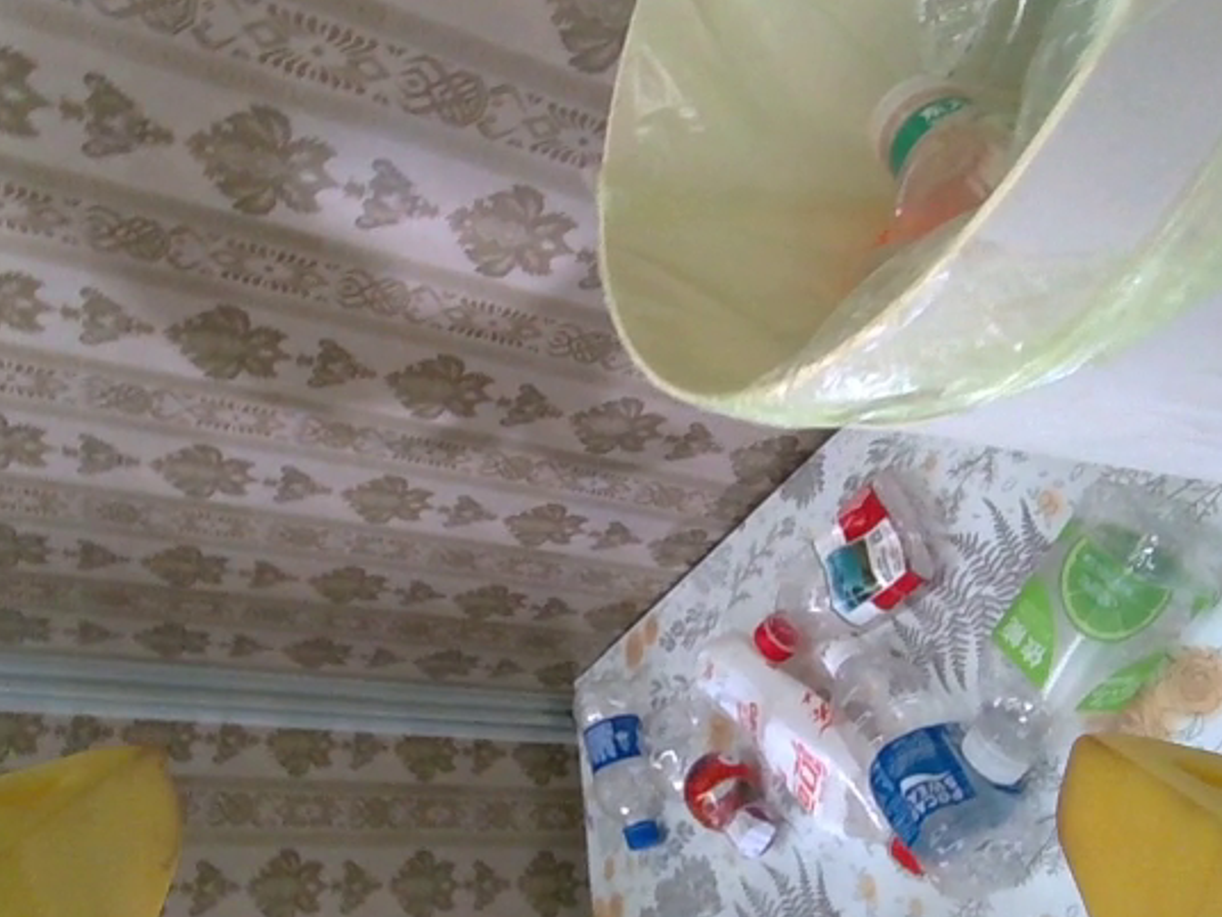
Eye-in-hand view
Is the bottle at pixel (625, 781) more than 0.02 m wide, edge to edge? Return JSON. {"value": true}
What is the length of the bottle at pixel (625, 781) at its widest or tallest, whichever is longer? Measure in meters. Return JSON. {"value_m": 0.163}
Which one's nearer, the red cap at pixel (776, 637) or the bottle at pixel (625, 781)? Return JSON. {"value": "red cap"}
